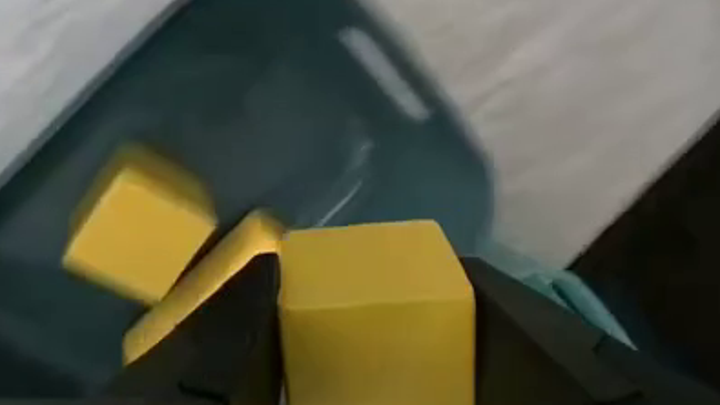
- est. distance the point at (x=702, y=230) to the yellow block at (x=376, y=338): 26 cm
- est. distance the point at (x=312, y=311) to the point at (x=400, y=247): 2 cm
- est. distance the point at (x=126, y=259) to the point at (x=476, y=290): 10 cm
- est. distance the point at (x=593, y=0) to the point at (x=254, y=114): 13 cm
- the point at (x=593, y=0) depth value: 22 cm
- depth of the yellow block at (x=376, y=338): 9 cm
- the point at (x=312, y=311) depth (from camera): 8 cm
